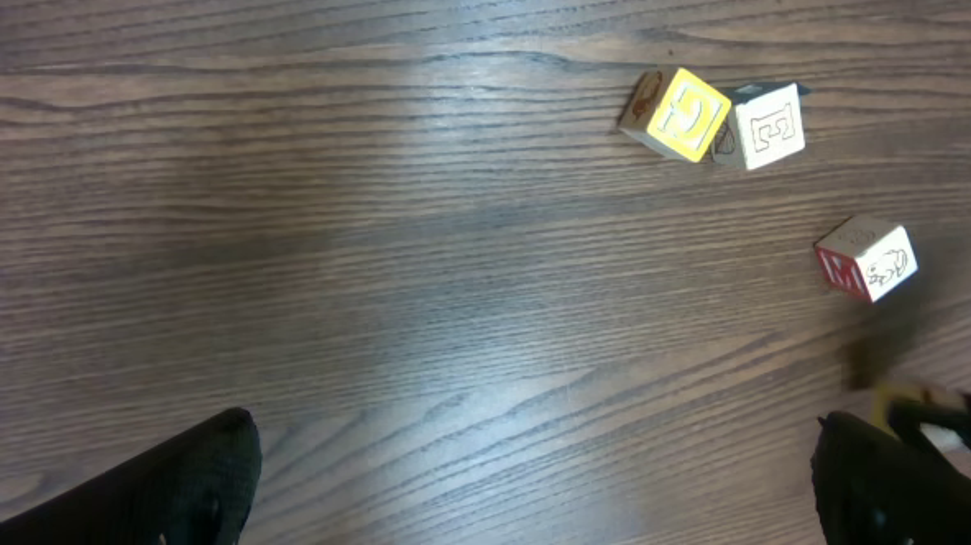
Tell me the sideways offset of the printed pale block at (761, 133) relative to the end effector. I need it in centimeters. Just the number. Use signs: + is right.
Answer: +10
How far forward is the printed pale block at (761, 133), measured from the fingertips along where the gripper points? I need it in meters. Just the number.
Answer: 0.16
